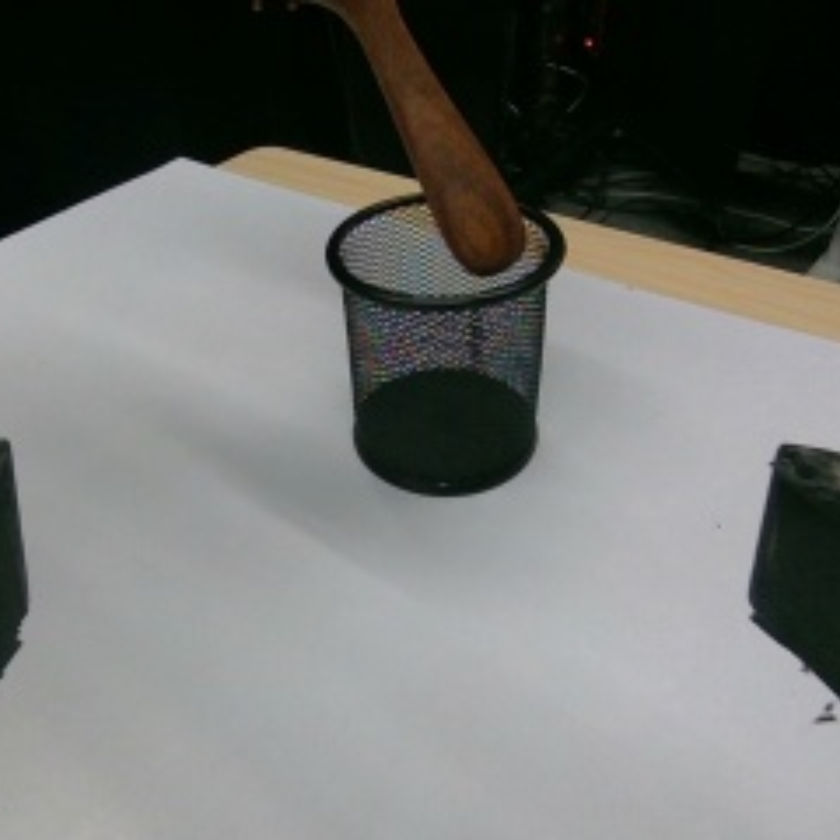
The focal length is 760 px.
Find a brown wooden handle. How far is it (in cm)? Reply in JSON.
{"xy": [470, 201], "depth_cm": 26.1}
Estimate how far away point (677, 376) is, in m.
0.367
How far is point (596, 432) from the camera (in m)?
0.342
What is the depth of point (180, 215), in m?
0.563
